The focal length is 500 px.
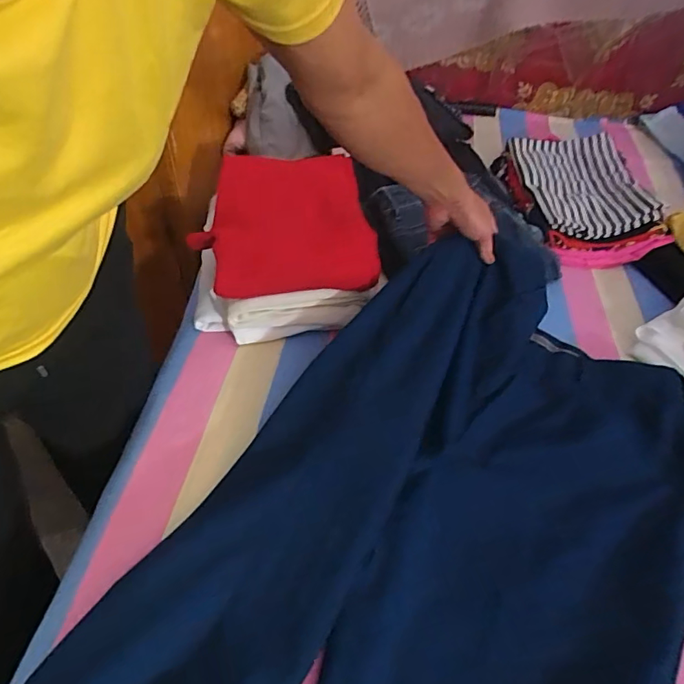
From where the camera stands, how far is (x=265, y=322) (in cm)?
61.4

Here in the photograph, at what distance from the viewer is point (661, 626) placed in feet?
1.415

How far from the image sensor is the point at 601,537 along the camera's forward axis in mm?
486

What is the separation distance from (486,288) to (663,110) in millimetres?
698

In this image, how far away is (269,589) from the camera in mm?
419

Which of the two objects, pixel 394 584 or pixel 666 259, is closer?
pixel 394 584

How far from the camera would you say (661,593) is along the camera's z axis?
17.63 inches

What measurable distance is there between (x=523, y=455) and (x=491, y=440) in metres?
0.036

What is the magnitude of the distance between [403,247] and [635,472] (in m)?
0.389

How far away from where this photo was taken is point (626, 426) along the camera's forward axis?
57.8 centimetres

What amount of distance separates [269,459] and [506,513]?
0.799ft

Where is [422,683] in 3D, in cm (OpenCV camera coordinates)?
(6.5, 27.4, 40.0)

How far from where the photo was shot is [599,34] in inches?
36.17

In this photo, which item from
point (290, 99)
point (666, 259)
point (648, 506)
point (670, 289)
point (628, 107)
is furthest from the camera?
point (628, 107)

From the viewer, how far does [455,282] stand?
1.952ft

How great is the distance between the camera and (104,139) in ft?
0.773

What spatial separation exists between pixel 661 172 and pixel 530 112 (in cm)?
27.7

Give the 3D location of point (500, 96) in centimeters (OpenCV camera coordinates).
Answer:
(33.3, -51.5, 104.5)

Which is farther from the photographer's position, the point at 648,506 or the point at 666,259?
the point at 666,259

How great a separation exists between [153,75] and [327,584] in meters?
0.391

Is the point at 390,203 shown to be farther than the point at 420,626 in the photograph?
Yes

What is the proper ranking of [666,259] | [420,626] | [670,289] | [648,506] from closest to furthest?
[420,626]
[648,506]
[670,289]
[666,259]

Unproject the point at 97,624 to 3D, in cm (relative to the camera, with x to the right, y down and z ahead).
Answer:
(-19.4, 22.4, 39.5)
